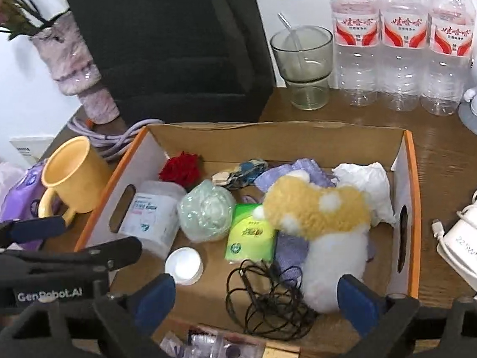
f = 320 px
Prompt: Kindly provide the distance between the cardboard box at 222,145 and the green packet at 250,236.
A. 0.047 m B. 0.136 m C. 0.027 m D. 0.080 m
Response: B

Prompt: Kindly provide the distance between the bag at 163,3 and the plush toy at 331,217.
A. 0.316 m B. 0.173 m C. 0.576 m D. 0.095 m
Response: A

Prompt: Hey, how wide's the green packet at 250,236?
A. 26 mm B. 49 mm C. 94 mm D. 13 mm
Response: B

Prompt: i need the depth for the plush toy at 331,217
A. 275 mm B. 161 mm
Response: A

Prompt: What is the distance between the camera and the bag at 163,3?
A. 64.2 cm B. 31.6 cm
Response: B

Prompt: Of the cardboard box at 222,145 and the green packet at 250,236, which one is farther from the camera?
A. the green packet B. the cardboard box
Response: B

